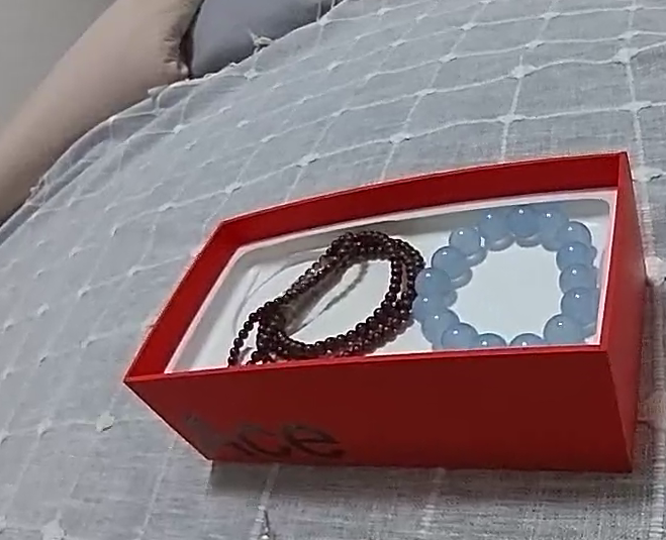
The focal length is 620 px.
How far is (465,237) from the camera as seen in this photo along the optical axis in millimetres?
215

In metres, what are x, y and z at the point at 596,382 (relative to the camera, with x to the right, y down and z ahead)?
(0.064, 0.026, 0.141)

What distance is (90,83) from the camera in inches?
35.61

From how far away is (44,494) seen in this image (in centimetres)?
32.0

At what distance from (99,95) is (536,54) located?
0.692 metres

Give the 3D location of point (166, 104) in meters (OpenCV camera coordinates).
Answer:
(-0.233, -0.236, 0.821)

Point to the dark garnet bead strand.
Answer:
(325,303)

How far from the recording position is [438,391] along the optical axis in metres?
0.167

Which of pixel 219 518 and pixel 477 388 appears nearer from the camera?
pixel 477 388

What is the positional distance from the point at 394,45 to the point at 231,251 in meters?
0.367

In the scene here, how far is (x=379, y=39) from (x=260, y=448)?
1.604ft

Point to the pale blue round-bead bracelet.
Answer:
(516,287)

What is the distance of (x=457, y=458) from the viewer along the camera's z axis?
189mm

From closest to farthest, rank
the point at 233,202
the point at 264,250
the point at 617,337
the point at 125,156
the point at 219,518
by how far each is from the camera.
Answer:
the point at 617,337
the point at 219,518
the point at 264,250
the point at 233,202
the point at 125,156

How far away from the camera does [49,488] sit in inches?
12.66

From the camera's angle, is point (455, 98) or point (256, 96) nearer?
point (455, 98)

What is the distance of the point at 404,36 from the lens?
583mm

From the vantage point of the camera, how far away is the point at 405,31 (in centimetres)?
59.2

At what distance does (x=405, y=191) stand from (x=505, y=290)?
0.220 feet
